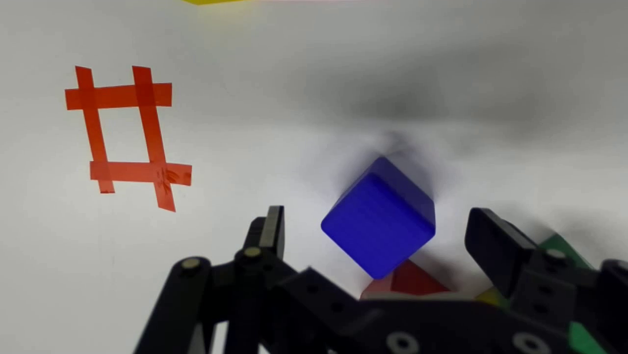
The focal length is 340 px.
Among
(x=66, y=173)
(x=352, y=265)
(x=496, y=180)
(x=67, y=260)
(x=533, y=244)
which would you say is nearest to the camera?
(x=533, y=244)

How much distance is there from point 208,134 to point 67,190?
18.5 cm

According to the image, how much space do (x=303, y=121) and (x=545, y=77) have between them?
0.487 feet

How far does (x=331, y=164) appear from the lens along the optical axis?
0.244 m

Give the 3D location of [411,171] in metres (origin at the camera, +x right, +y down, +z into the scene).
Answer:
(0.069, -0.003, 0.227)

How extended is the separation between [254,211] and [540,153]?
20.2 cm

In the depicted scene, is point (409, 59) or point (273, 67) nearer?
point (409, 59)

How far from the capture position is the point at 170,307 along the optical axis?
0.283ft

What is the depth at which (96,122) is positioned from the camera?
0.304 meters

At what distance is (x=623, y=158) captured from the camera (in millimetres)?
189

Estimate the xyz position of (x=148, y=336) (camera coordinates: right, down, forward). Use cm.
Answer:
(-3.7, 3.6, 7.7)

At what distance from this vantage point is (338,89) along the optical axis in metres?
0.229

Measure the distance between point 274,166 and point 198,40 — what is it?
11.0 cm

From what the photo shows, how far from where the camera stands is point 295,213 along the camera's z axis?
0.867 feet

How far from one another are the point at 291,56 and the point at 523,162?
0.164 m

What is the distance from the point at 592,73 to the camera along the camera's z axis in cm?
18.3

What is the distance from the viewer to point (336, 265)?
0.868 ft

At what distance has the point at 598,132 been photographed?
190mm

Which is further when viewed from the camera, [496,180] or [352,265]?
[352,265]

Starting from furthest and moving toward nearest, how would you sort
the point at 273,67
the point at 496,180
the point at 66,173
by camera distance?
the point at 66,173 > the point at 273,67 > the point at 496,180

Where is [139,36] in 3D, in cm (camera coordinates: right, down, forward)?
(-13.5, -11.1, 26.7)

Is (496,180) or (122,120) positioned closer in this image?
(496,180)

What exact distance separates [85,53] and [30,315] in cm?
34.9
